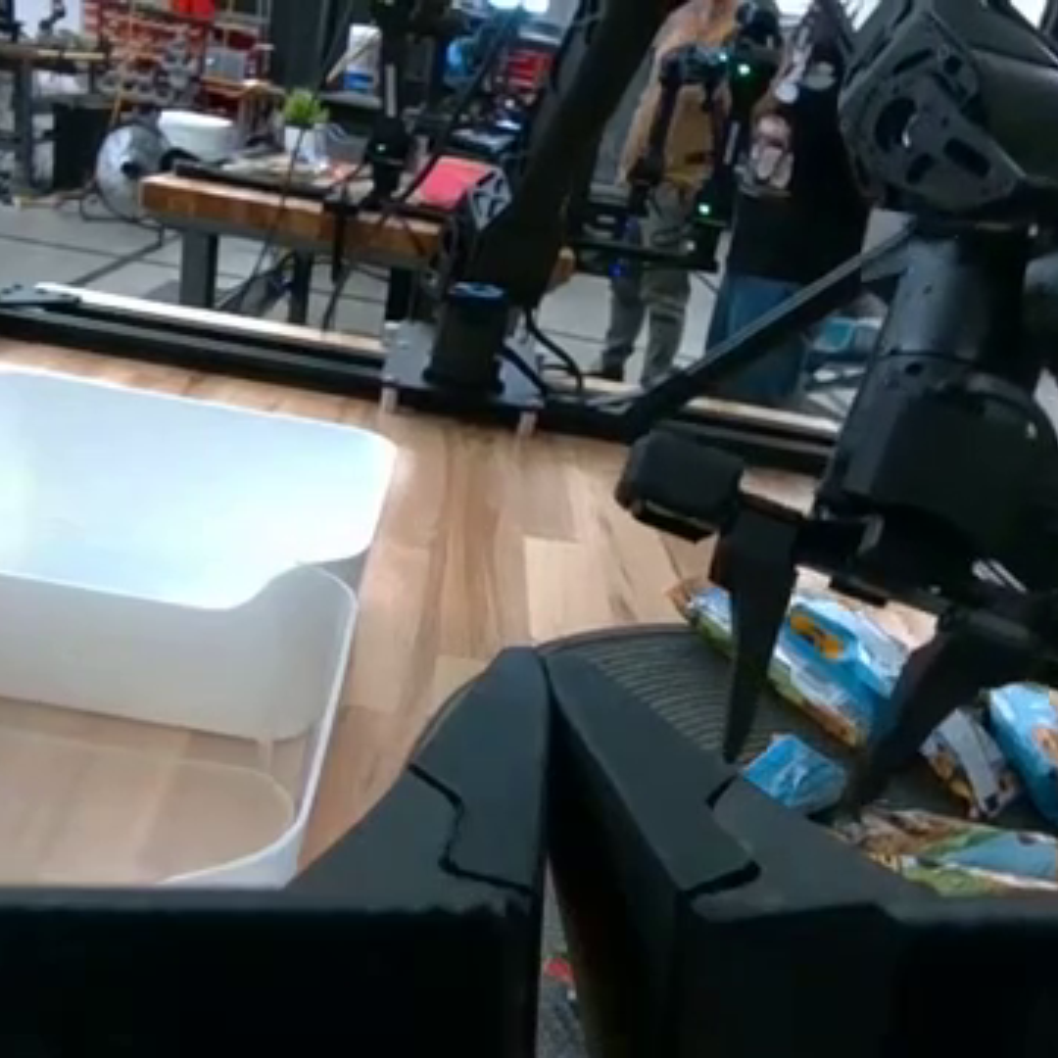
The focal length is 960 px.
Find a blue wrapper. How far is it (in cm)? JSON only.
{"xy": [792, 774], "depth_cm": 36.5}
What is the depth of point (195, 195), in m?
1.308
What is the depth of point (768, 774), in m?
0.362
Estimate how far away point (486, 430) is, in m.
0.697
